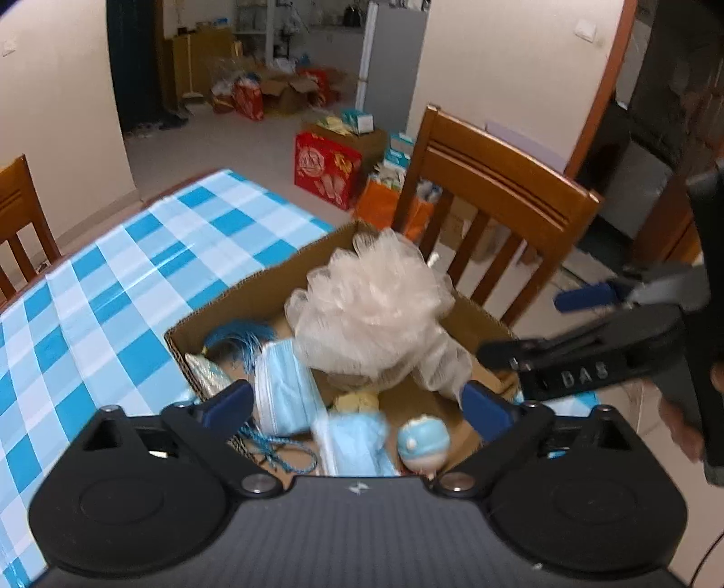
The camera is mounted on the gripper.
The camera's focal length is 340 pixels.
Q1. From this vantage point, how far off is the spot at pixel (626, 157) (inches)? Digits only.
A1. 69.4

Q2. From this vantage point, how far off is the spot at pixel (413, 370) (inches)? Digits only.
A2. 11.1

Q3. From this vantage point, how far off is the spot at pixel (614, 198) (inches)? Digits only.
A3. 78.3

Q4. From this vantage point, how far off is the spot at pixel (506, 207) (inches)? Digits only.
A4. 23.0

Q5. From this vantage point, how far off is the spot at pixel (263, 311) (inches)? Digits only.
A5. 13.6

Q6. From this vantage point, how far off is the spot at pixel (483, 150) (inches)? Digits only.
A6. 22.6

